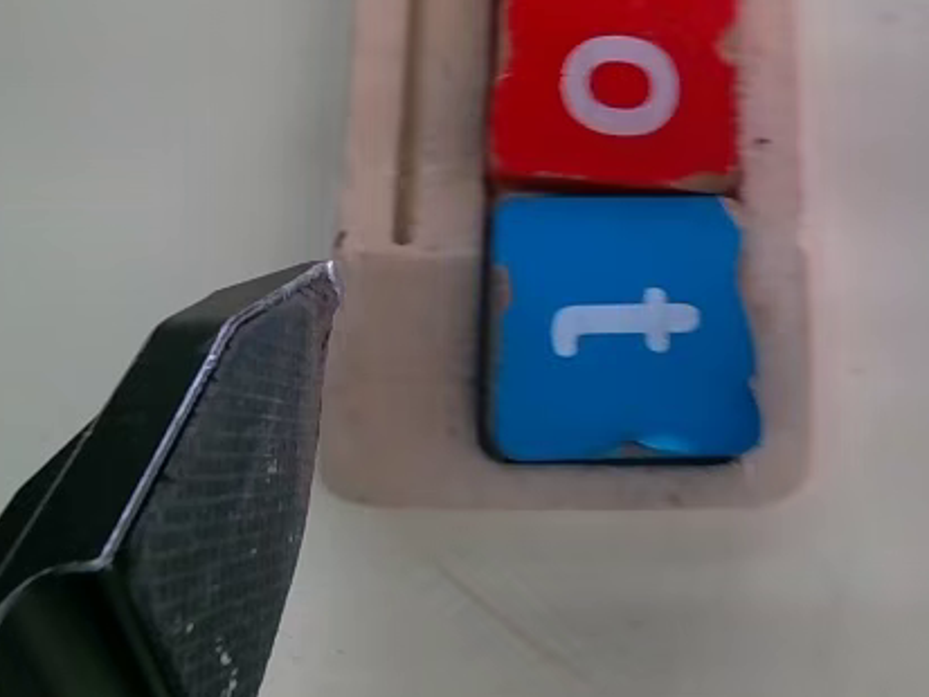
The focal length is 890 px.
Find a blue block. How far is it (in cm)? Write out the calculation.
Pixel: (621, 358)
Opposite edges: (623, 196), (623, 457)
Size in pixels = 457 − 196 = 261 px
Physical size ≈ 3.1 cm
Distance from the camera = focal length × physical size / size in pixels = 890 × 3.1 / 261 = 10.6 cm
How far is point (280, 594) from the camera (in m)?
0.076
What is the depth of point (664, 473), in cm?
10.7
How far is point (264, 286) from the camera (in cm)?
8.4
